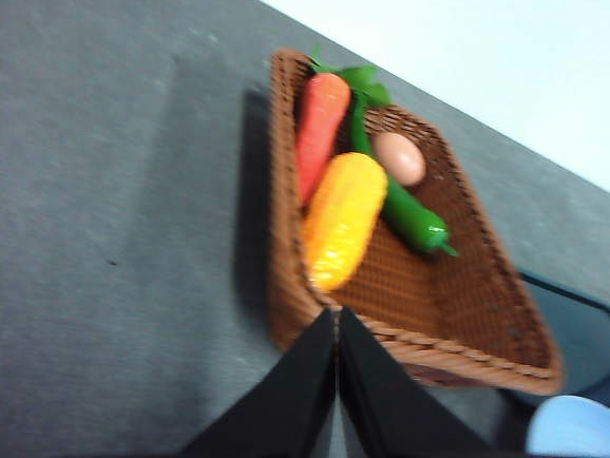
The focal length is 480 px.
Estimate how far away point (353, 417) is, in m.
0.097
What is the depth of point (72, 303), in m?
0.222
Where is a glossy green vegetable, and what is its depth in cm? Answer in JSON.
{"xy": [421, 228], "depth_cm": 37.6}
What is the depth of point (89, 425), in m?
0.191
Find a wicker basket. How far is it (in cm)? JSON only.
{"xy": [459, 320], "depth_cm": 34.5}
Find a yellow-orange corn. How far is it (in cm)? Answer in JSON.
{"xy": [346, 202], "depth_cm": 30.2}
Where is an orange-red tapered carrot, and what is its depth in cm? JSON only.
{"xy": [325, 99], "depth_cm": 39.2}
